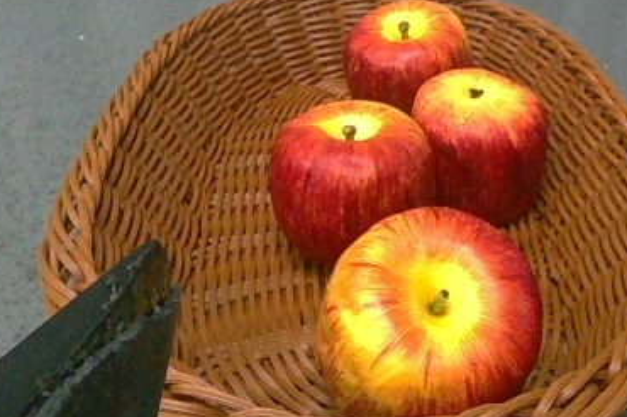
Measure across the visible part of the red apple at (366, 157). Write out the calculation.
True size: about 6.9 cm
Edge pixels: (275, 215), (417, 126)
Size in pixels = sqrt((417 - 275)^2 + (215 - 126)^2) = 168 px
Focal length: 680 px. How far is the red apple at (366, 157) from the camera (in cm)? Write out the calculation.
Distance from the camera = focal length * true size / size in pixels = 680 * 6.9 / 168 = 27.9 cm
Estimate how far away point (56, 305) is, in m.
0.200
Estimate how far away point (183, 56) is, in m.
0.373
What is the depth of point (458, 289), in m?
0.203
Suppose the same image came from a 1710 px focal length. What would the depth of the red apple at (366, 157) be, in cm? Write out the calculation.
Distance from the camera = focal length * true size / size in pixels = 1710 * 6.9 / 168 = 70.2 cm
